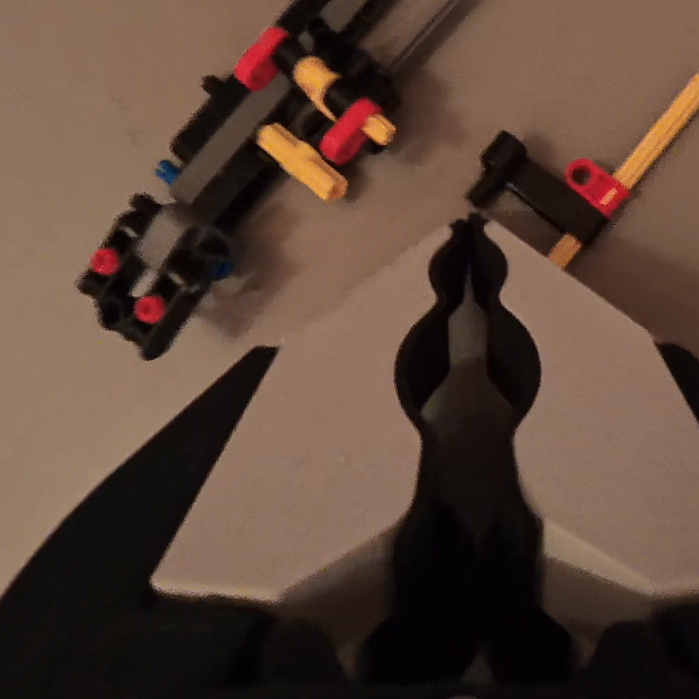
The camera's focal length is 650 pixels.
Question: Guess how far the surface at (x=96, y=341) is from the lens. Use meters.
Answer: 0.18 meters

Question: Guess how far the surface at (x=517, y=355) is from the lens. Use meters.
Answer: 0.10 meters

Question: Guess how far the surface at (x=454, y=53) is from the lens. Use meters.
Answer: 0.16 meters

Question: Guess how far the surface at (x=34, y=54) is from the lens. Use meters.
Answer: 0.19 meters

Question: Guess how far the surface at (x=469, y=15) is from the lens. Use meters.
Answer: 0.15 meters

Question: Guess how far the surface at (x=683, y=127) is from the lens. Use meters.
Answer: 0.14 meters

